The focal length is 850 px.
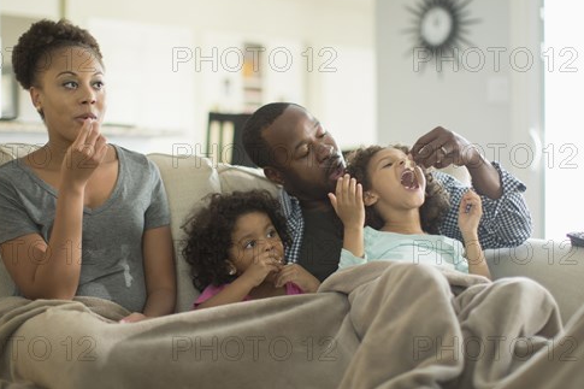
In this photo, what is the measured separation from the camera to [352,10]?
990 cm

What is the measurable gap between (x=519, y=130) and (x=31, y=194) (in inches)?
130

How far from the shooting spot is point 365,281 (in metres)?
1.73

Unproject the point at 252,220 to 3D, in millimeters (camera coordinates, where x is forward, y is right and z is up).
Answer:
(2096, -98, -65)

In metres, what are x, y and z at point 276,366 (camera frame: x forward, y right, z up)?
(1.55, -0.03, -0.31)

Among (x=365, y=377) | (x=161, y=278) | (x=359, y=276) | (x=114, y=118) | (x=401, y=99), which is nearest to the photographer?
(x=365, y=377)

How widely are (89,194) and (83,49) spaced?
35cm

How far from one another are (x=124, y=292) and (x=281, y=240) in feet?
1.35

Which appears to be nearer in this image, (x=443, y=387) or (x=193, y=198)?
(x=443, y=387)

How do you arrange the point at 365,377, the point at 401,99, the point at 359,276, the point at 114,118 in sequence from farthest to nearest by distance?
the point at 114,118
the point at 401,99
the point at 359,276
the point at 365,377

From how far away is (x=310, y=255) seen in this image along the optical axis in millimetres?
2124

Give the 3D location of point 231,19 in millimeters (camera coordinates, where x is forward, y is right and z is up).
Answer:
(8855, -626, 1816)

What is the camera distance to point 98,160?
5.92ft

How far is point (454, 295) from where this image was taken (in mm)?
1674

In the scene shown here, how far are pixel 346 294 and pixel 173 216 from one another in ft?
1.99

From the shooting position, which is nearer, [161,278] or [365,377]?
[365,377]

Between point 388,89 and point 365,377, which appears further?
point 388,89

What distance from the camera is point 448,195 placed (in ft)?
7.33

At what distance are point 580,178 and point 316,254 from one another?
291 centimetres

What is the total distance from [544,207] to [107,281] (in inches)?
126

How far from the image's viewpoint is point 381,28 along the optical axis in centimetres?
531

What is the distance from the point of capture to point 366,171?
2190mm

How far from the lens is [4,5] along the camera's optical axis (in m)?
7.20
